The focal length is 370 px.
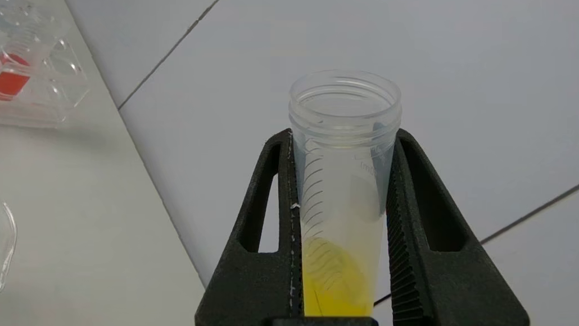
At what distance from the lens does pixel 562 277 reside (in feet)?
0.945

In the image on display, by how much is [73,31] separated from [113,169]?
25.4 cm

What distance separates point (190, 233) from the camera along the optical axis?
47.5cm

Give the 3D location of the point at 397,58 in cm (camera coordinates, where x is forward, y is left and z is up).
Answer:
(35.1, -10.6, 10.3)

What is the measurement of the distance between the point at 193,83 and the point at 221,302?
434 millimetres

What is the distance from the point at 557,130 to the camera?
288mm

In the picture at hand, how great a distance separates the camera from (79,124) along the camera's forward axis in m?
0.459

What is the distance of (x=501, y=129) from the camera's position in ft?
1.012

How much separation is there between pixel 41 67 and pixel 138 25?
0.185 meters

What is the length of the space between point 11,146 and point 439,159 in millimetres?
417

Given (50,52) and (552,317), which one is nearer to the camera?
(552,317)

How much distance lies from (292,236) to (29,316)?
30.8 centimetres

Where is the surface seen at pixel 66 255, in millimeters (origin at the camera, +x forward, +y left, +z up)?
(349, 205, -85)

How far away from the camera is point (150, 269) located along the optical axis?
407 millimetres

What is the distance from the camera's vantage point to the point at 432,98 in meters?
0.336

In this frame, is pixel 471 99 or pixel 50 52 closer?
pixel 471 99

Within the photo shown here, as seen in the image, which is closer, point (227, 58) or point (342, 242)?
point (342, 242)

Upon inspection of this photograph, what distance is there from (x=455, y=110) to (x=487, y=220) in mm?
103

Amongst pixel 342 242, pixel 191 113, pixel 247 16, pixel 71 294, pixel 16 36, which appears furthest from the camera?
pixel 191 113

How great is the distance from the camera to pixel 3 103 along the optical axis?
36.3 centimetres

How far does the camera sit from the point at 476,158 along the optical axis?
31.8 centimetres

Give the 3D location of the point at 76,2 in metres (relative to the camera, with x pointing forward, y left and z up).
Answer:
(0.580, 0.332, 0.250)

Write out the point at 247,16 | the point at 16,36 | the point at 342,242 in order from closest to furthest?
the point at 342,242 → the point at 16,36 → the point at 247,16
